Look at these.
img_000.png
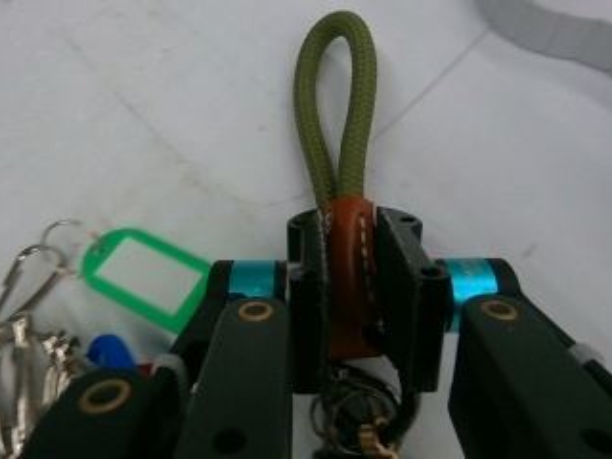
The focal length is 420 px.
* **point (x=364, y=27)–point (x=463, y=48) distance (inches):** 1.8
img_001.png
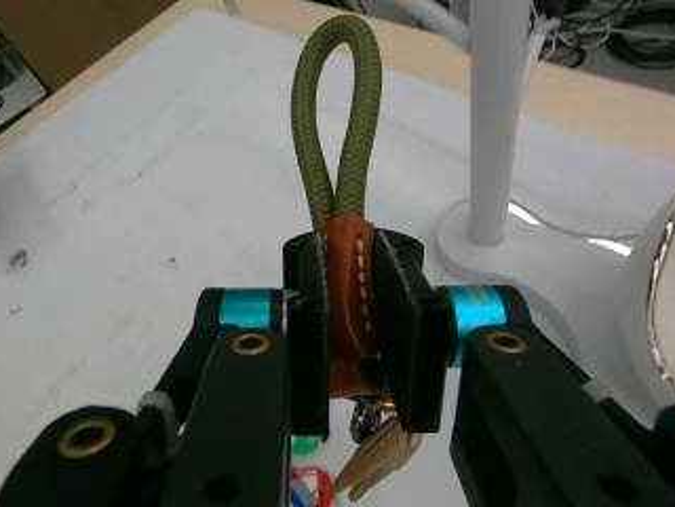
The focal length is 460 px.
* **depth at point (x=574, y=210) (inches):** 11.3
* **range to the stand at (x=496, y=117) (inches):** 7.8
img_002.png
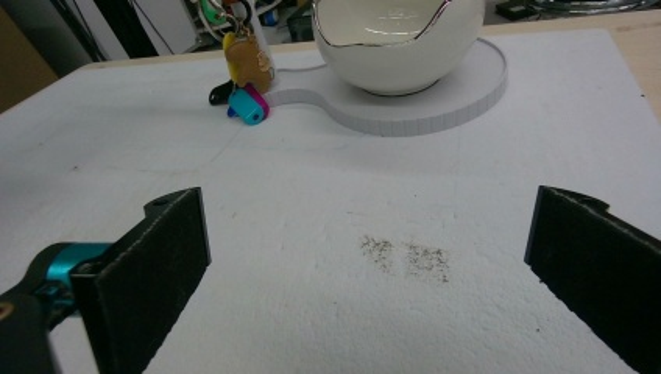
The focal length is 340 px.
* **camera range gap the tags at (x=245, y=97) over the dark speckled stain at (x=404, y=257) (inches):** 5.8
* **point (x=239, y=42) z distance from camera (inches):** 12.1
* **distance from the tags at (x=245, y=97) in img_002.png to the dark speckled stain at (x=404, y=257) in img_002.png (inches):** 9.1
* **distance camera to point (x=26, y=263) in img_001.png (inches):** 14.6
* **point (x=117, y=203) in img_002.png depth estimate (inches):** 11.3
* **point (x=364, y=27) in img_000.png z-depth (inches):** 4.3
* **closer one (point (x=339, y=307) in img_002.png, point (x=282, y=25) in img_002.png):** point (x=339, y=307) in img_002.png
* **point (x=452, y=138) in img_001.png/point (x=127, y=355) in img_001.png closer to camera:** point (x=127, y=355) in img_001.png
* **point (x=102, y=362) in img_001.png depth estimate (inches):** 11.8
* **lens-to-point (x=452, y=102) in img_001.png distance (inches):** 14.4
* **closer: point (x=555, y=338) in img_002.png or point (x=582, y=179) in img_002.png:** point (x=555, y=338) in img_002.png
